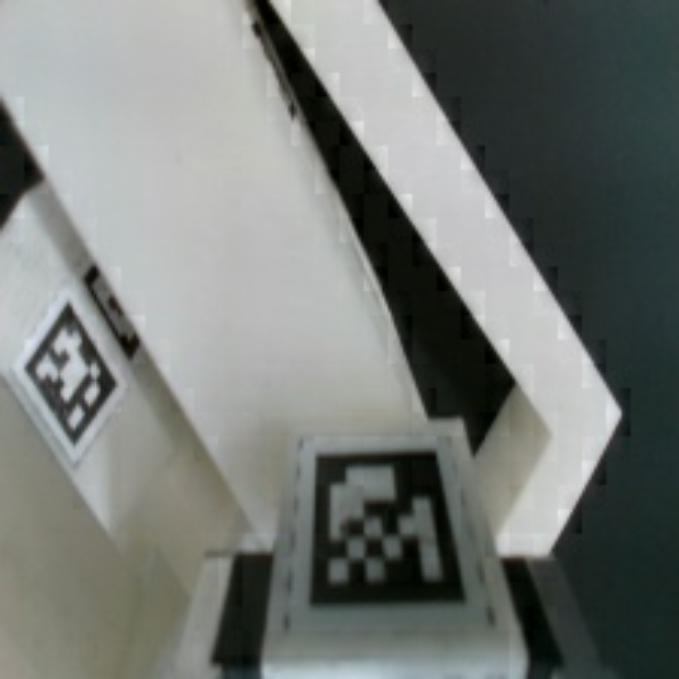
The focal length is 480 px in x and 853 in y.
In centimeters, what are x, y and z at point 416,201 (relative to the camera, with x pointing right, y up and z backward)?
(2.2, 2.2, -14.4)

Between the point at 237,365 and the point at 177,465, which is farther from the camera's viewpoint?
the point at 177,465

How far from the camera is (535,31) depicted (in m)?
0.170

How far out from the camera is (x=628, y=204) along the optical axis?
18.6cm

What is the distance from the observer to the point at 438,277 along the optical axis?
0.183 metres

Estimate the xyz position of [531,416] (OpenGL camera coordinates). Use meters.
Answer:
(0.068, -0.017, -0.175)

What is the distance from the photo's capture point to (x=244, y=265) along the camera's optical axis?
0.250 ft

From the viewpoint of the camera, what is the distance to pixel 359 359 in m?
0.082

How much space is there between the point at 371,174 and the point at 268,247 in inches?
4.04

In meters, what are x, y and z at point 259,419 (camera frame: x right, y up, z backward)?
(-0.015, -0.008, -0.082)

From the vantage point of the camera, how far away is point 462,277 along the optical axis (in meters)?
0.150

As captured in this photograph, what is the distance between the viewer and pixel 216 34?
69mm

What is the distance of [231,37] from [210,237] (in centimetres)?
1.7

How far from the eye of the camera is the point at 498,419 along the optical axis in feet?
0.623

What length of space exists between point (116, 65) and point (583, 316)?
0.180 meters

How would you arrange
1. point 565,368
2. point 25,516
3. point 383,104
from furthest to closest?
point 565,368, point 383,104, point 25,516

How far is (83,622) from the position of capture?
0.304 ft

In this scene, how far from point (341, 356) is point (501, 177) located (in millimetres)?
119

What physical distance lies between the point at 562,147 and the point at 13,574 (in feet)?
0.591

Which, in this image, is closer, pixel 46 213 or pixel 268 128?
pixel 268 128

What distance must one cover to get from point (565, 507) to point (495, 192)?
0.225 feet

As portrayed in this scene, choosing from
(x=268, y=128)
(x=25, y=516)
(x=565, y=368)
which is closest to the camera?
(x=268, y=128)
